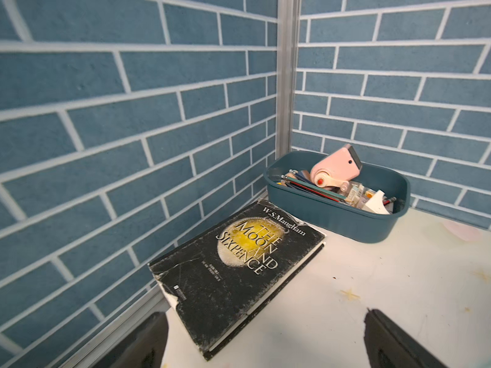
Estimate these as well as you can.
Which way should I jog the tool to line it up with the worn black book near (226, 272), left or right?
Left
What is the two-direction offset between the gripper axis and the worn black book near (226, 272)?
2.0 in left; 4.6 in down
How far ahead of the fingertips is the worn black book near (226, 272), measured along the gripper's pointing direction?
5.4 in
